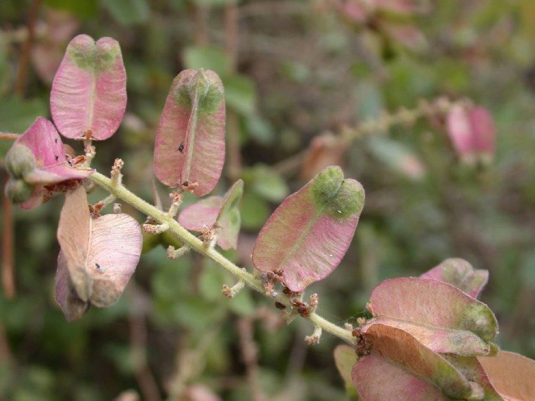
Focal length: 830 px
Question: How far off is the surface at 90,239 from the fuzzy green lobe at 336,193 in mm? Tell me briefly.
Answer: About 43 mm, straight-line.

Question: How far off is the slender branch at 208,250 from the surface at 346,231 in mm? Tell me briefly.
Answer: About 25 mm, straight-line.

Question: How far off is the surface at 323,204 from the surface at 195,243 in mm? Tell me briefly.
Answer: About 24 mm, straight-line.

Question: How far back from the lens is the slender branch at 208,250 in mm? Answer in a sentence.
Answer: It's about 147 mm away.

